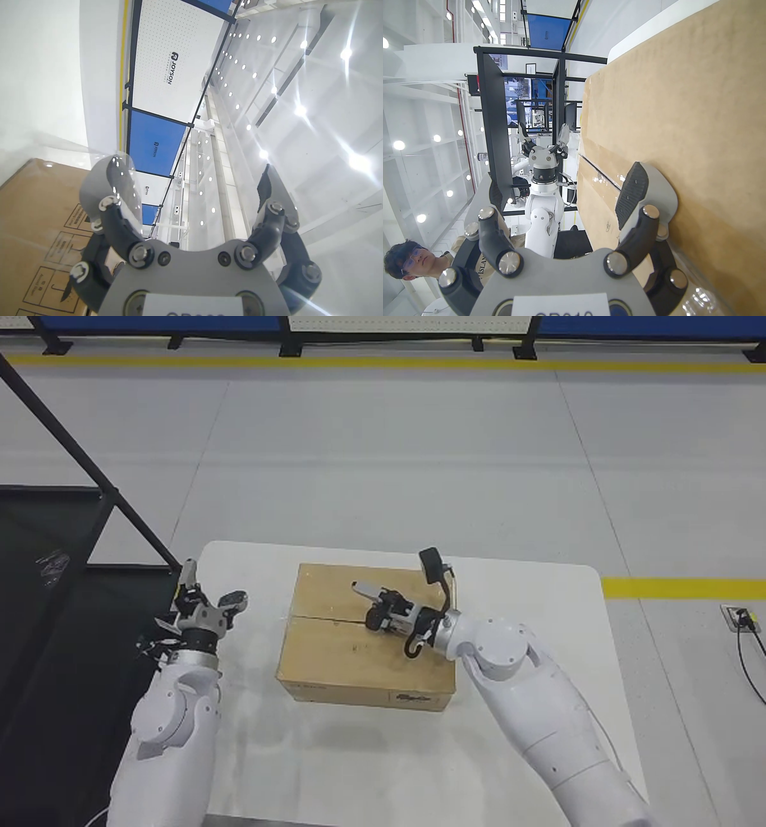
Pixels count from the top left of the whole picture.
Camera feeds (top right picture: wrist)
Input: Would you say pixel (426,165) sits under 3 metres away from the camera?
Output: Nope.
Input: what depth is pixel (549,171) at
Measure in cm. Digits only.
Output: 37.1
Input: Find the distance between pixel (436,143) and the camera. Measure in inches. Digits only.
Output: 154.8
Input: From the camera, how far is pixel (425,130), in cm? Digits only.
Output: 361.6
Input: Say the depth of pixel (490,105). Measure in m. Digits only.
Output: 0.651
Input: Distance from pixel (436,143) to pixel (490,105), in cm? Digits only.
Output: 474.1
